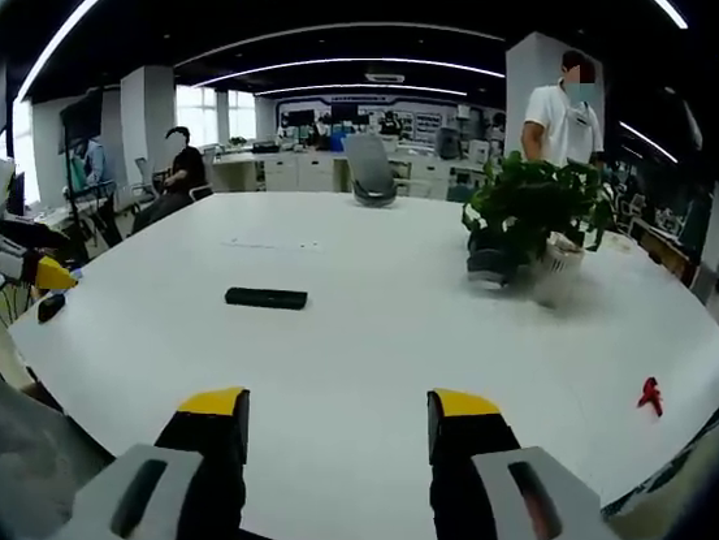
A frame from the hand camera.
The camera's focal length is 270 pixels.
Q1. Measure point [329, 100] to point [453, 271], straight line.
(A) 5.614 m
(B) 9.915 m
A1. A

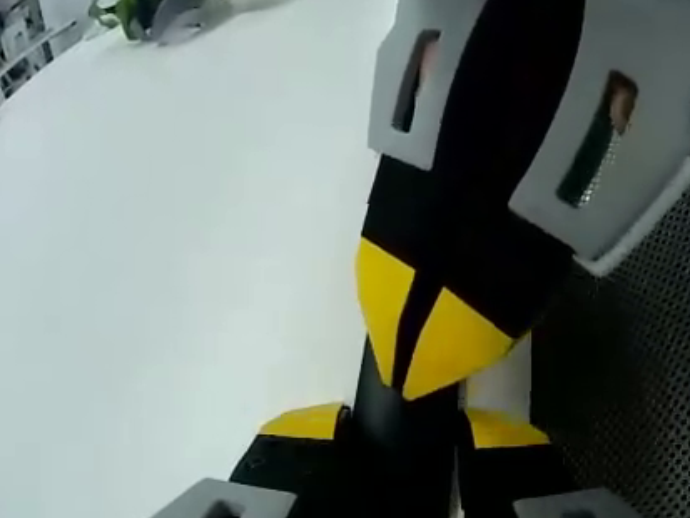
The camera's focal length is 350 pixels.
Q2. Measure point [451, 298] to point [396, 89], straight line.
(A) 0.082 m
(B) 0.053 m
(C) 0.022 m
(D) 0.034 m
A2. B

